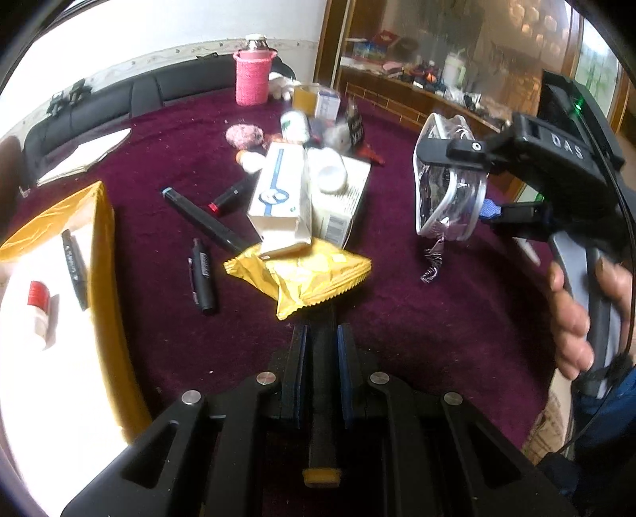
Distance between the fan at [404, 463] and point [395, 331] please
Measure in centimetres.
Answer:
I can't answer that: there isn't a fan in the photo.
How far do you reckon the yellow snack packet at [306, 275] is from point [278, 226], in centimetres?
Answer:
My estimate is 3.4 cm.
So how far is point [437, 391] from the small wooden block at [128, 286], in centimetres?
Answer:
There isn't a small wooden block in this view.
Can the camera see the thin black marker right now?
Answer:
yes
